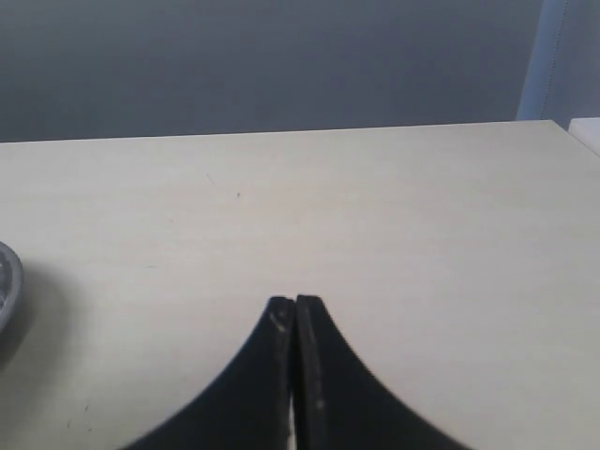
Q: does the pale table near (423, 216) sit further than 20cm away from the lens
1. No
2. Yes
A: 2
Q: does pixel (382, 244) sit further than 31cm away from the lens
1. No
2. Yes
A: 2
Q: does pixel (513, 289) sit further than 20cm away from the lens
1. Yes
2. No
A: 1
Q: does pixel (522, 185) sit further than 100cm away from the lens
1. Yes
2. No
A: 2
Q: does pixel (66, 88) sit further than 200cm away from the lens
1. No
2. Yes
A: 1
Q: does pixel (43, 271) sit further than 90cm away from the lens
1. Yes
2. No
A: 2
